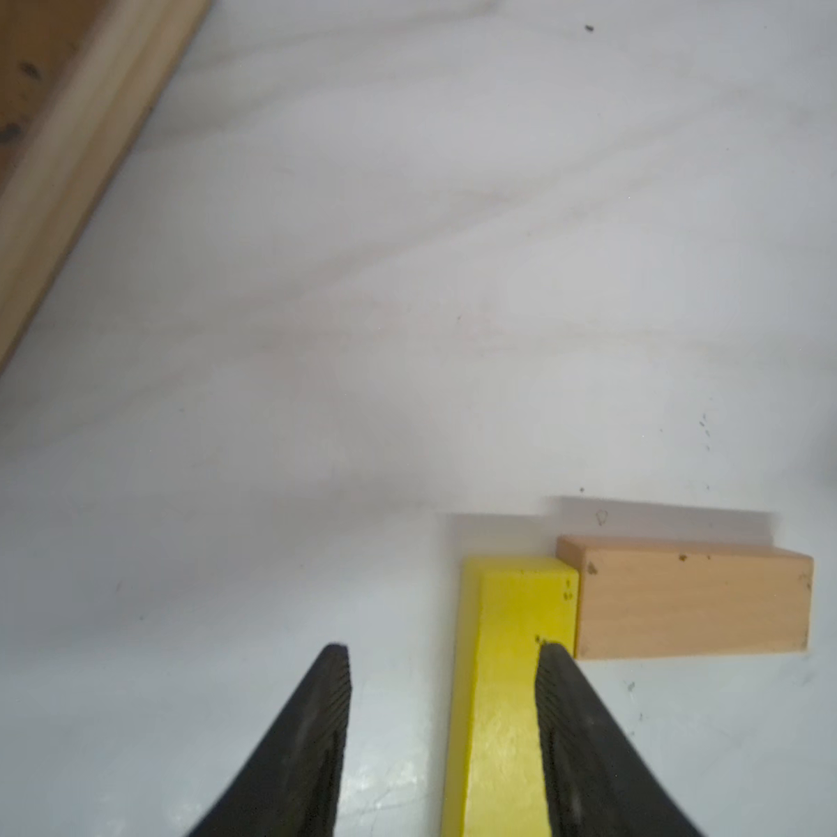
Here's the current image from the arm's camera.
Considering the beige block at pixel (690,602) and the yellow block at pixel (506,695), the one nearest the gripper tips turns out to be the yellow block.
